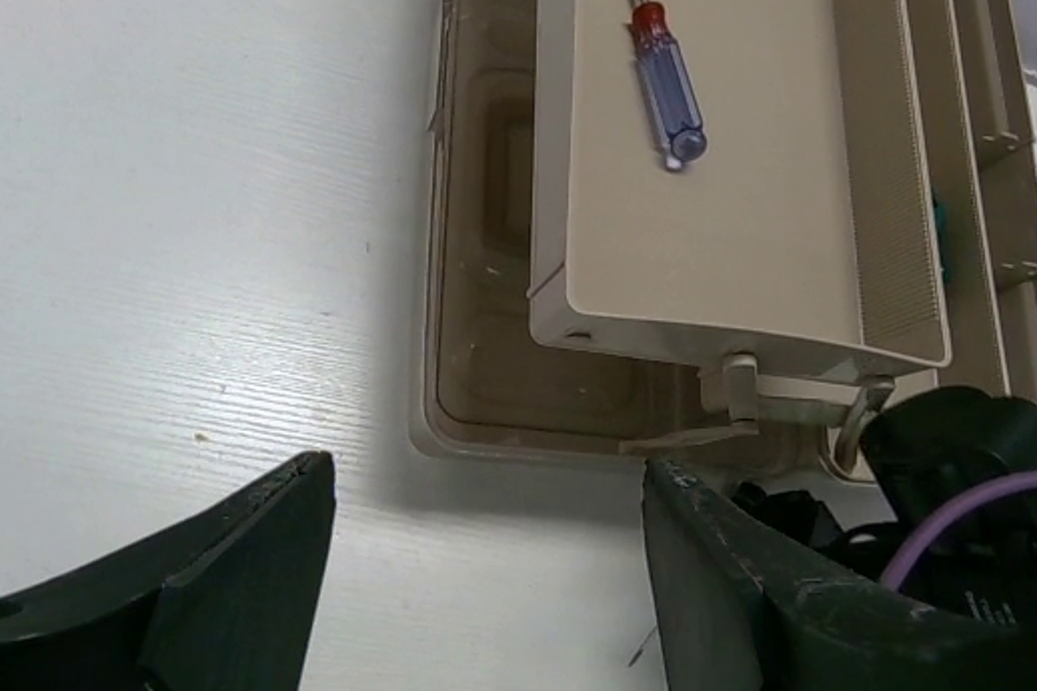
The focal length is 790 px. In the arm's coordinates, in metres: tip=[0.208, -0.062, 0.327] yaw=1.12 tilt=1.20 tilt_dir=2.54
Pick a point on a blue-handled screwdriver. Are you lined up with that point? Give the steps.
Blue-handled screwdriver: pixel (663, 75)
Where the gripper would land, going straight down: (290, 564)
Gap right in the picture ~ 0.111 m
Gap up in the picture ~ 0.193 m
Picture right, in the arm's axes = (cos(yaw), sin(yaw)) = (cos(1.12), sin(1.12)) = (0.436, 0.900)
Picture up, in the arm's axes = (-sin(yaw), cos(yaw)) = (-0.900, 0.436)
Move = gap right * picture right + gap up * picture up = 0.111 * (0.436, 0.900) + 0.193 * (-0.900, 0.436) = (-0.125, 0.184) m
Target = tip + move = (0.208, -0.062) + (-0.125, 0.184) = (0.083, 0.122) m
Distance to move = sqrt((-0.125)**2 + 0.184**2) = 0.222 m
Lined up (within 0.02 m)? 0.222 >= 0.02, so no
